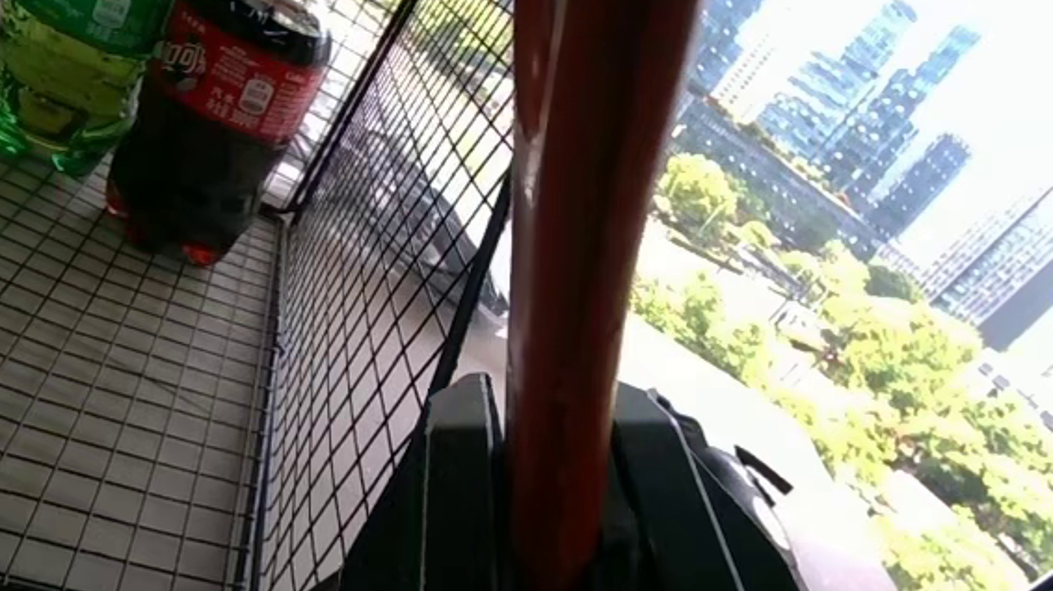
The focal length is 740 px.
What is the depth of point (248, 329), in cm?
30.7
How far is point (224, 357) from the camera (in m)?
0.283
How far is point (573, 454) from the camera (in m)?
0.059
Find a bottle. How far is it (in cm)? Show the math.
Pixel: (237, 67)
Edges: (165, 39), (313, 95)
Span in the image = sqrt((313 - 165)^2 + (95 - 39)^2) = 158 px
Real span: about 5.5 cm
Depth = focal length * real span / span in the image = 740 * 5.5 / 158 = 25.8 cm
